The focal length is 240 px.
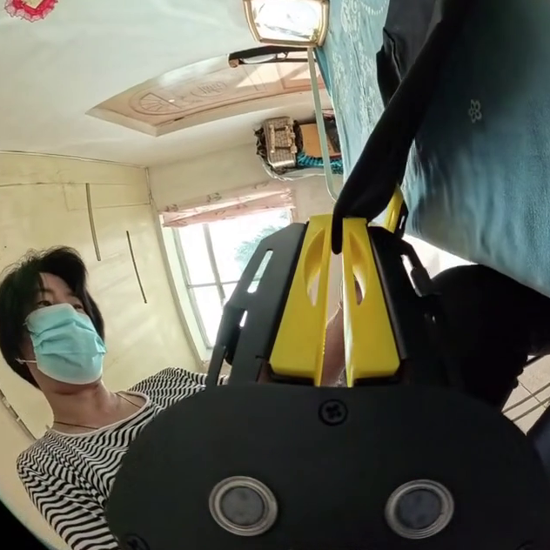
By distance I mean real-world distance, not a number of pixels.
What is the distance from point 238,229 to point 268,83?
2275 mm

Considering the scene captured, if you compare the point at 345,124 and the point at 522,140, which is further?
the point at 345,124

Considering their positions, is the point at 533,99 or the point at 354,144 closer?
the point at 533,99

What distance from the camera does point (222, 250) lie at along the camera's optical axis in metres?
3.867

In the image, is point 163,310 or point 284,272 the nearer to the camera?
point 284,272

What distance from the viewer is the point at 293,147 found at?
7.188ft

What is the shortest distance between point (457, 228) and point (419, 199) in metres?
0.111

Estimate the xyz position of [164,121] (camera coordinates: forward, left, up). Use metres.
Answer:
(2.075, 1.221, 1.454)

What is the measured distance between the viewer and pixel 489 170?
0.471 ft

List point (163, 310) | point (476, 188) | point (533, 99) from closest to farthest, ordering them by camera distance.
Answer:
point (533, 99) < point (476, 188) < point (163, 310)

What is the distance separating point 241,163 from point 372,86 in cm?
296.0

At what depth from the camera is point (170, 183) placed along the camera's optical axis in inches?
135.01

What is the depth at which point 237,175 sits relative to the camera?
10.405 ft

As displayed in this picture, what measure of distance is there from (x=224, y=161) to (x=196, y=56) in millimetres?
2178

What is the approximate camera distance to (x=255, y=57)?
1.050 meters

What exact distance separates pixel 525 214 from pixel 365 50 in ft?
1.804

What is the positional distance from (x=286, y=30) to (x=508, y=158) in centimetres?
120.8

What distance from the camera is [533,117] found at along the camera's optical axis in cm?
7.6

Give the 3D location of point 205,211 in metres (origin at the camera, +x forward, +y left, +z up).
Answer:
(3.475, 1.037, 0.877)

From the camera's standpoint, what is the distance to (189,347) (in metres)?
4.486

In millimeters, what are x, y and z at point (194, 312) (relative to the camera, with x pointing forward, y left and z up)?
(4495, 1490, -716)

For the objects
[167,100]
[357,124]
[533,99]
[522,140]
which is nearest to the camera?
[533,99]

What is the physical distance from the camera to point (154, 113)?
183.0 cm
